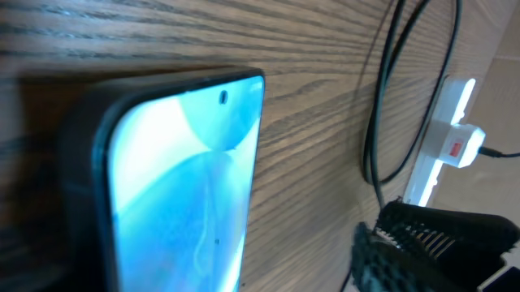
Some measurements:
horizontal and vertical TCP correction for the phone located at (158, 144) ... Left 0.023 m, up 0.045 m
the phone distance from viewpoint ... 0.062 m
